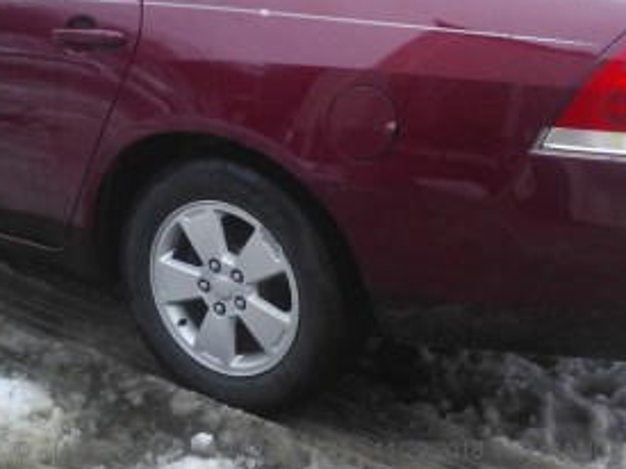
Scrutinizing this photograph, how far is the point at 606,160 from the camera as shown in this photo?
9.00 ft

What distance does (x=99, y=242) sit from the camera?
11.6 feet

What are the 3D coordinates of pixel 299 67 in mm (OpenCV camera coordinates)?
(-35, -421, 3000)

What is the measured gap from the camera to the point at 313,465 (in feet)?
10.4

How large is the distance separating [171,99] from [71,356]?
0.98 meters

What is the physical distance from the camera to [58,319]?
13.0ft

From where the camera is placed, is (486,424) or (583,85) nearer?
(583,85)

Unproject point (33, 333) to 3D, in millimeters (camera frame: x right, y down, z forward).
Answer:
(-913, 324, 3853)

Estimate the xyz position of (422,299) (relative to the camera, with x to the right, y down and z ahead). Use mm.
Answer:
(269, 160, 3046)

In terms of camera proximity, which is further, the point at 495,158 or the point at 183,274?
the point at 183,274

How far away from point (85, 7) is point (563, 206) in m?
1.45

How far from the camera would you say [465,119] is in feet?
9.30

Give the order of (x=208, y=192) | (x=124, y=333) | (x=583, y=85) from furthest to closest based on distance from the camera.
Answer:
1. (x=124, y=333)
2. (x=208, y=192)
3. (x=583, y=85)

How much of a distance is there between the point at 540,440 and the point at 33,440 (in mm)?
1381

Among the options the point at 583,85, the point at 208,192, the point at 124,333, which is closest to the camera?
the point at 583,85

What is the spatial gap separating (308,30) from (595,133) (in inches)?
29.5

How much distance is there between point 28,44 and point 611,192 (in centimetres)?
171

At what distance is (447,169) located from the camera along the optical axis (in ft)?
9.45

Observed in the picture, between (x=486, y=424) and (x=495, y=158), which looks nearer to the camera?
(x=495, y=158)

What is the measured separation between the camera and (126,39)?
10.7 feet

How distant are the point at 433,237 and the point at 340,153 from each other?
307 mm

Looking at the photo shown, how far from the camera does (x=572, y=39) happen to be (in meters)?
2.77

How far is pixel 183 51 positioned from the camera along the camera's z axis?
316 cm
